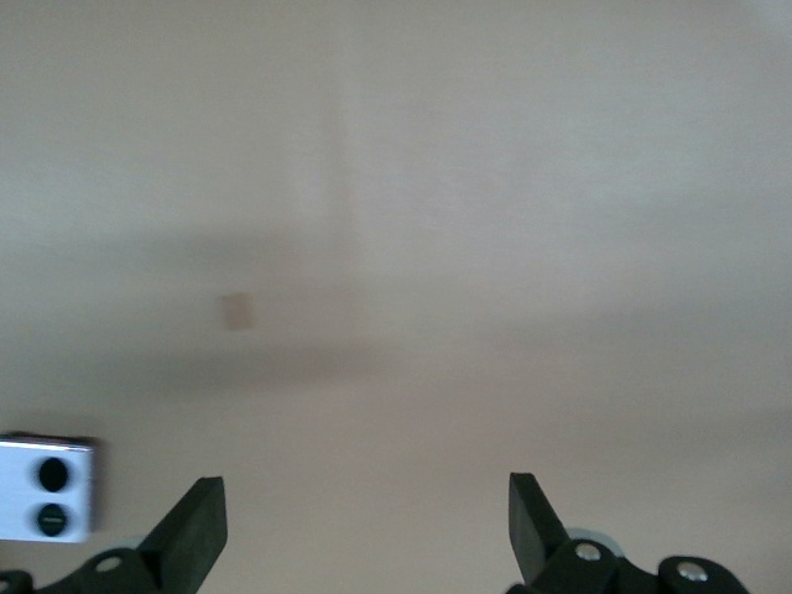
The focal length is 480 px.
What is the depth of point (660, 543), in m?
0.458
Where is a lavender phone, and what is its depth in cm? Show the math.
Location: (46, 489)
Endpoints: (47, 437), (47, 541)
Size in the image = 541 − 437 = 104 px
Real size ≈ 8.8 cm
Distance = focal length × real size / size in the image = 480 × 8.8 / 104 = 40.6 cm
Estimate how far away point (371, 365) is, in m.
0.404
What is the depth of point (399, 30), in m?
0.356
